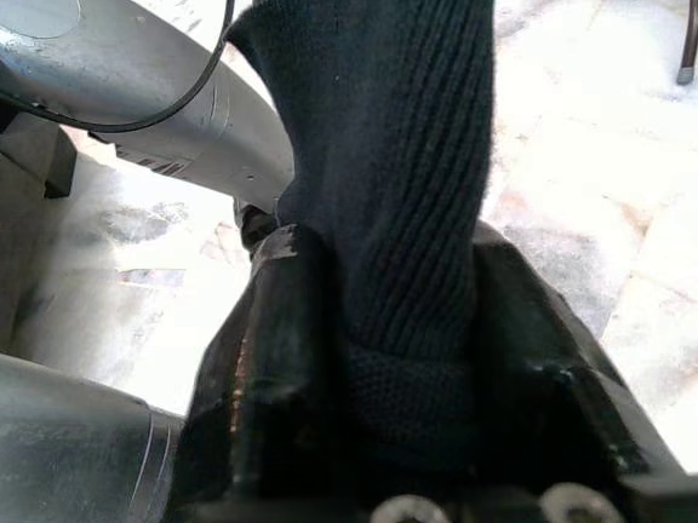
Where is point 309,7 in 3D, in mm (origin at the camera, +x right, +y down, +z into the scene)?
(-7, -46, 88)

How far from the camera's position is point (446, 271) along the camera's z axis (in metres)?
0.060

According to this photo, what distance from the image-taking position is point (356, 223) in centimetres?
6.7

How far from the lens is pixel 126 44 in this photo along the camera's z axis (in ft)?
0.900

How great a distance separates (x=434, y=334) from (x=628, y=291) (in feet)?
2.715

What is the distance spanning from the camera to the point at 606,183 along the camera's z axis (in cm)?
84.3

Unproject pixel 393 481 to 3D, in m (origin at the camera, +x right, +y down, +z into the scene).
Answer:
(0.006, 0.029, 0.063)

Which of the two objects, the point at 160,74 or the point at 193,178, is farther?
the point at 193,178

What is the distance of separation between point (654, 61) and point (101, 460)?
3.576 ft

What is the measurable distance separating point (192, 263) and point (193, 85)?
68.0cm

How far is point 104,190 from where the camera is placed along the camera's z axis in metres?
1.043

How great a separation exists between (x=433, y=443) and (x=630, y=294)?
826 mm

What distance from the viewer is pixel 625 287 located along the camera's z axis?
2.526 feet

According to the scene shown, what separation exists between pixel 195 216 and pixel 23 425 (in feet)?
2.630

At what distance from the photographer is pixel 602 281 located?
780 mm

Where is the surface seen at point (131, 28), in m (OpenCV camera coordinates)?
(-0.124, -0.133, 0.277)

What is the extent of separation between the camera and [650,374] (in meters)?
0.717

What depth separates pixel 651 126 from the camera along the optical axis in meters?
0.868

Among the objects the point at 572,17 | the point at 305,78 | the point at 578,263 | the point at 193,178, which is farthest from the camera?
the point at 572,17

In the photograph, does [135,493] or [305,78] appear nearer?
[305,78]

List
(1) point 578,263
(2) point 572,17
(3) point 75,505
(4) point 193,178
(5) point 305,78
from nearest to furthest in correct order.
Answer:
(5) point 305,78
(3) point 75,505
(4) point 193,178
(1) point 578,263
(2) point 572,17

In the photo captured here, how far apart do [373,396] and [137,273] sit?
98.3cm
